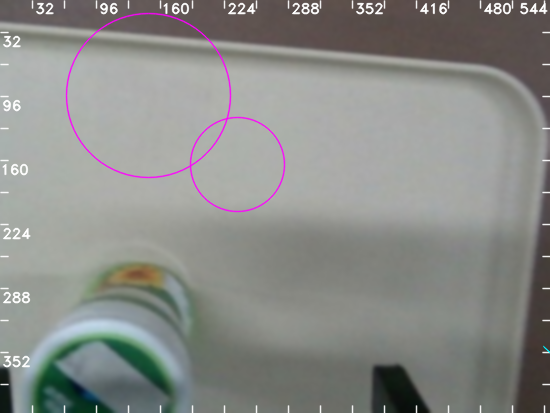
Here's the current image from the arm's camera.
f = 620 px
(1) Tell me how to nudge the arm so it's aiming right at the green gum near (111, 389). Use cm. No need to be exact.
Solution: Left 3 centimetres / down 2 centimetres
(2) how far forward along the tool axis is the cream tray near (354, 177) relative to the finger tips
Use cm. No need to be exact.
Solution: 13 centimetres
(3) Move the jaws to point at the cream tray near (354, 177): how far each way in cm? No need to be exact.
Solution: Right 6 centimetres / up 3 centimetres
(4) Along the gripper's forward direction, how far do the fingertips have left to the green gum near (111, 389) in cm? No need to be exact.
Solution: 2 centimetres
